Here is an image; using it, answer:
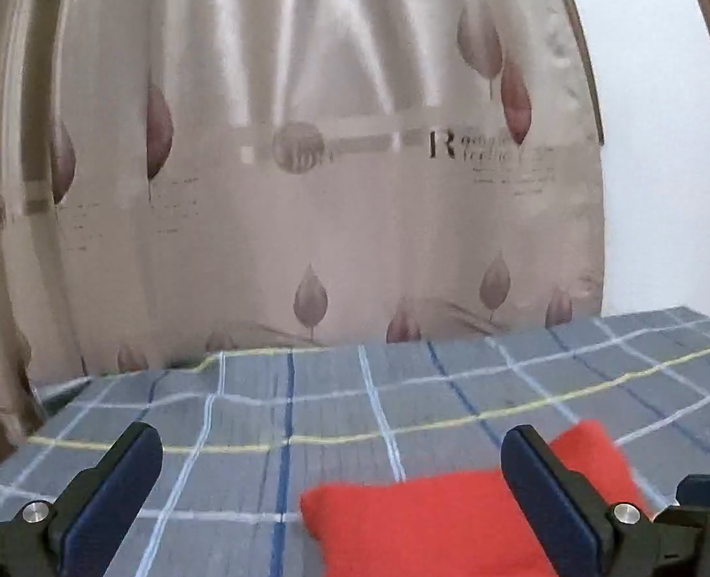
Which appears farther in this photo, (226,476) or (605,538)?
(226,476)

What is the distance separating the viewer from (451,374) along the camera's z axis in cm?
52.4

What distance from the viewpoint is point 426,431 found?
1.309 feet

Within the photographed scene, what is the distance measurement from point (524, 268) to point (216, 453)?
51.0 centimetres

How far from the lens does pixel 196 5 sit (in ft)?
1.455

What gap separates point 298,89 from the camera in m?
0.511

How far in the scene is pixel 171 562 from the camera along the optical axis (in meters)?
0.225

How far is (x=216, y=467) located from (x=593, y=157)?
70.9 cm

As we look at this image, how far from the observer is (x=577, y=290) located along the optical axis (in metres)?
0.625

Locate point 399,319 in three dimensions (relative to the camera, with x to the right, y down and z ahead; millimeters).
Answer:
(68, 47, 614)

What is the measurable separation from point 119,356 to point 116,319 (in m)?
0.072

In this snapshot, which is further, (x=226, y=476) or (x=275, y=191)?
(x=275, y=191)

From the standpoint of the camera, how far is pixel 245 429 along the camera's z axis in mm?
420

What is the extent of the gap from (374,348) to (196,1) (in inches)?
23.36

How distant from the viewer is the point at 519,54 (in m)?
0.514

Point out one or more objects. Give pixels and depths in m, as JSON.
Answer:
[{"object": "satin curtain", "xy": [264, 126], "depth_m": 0.523}]

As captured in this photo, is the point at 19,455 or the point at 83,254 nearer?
the point at 19,455

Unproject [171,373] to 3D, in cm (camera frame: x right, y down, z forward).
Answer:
(-28.5, 13.1, 56.9)
